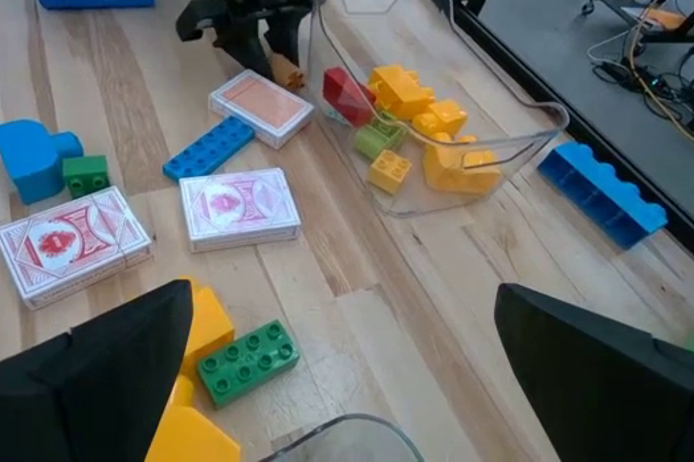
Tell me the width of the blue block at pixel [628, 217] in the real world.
5.0 cm or so.
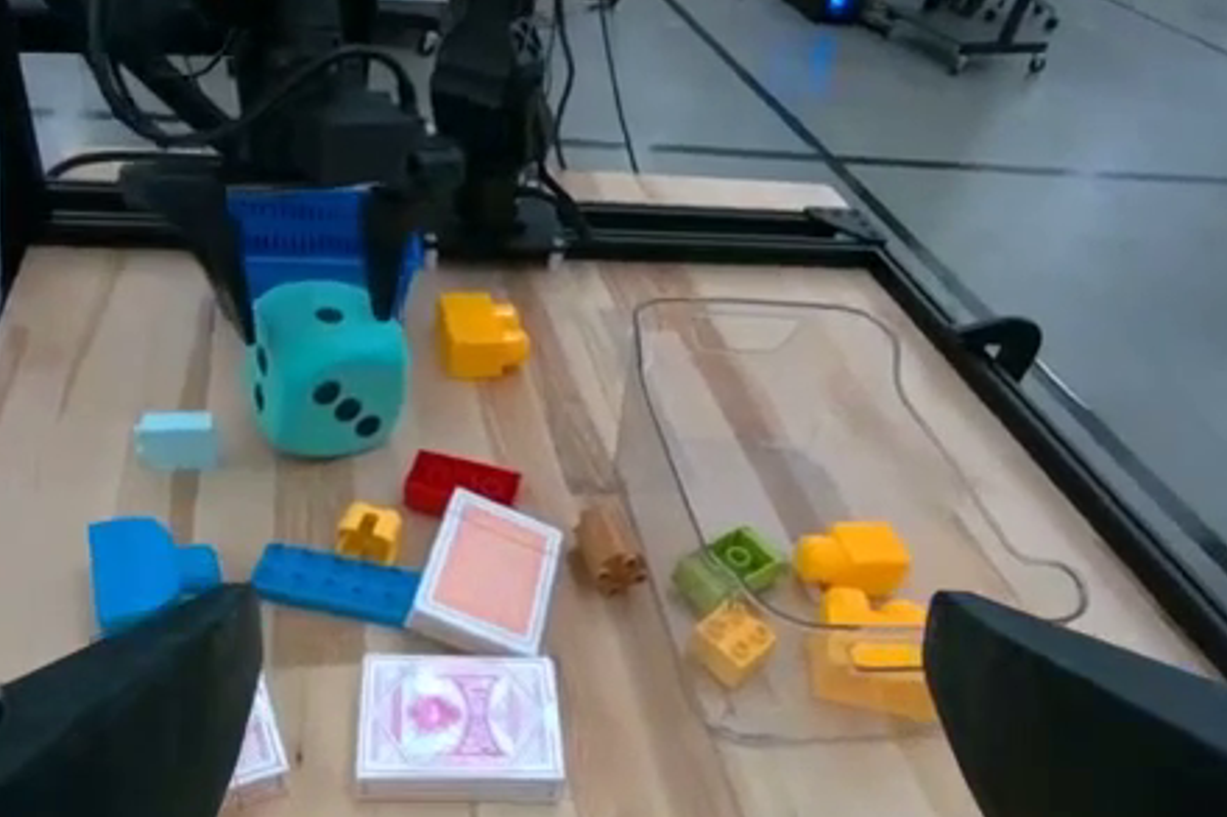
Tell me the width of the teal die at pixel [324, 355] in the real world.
9.4 cm or so.
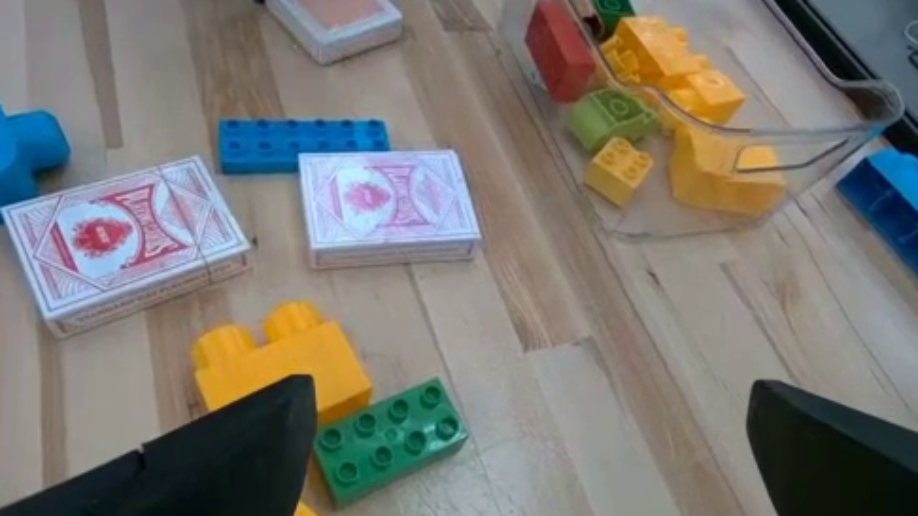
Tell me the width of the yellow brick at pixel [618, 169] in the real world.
3.3 cm or so.
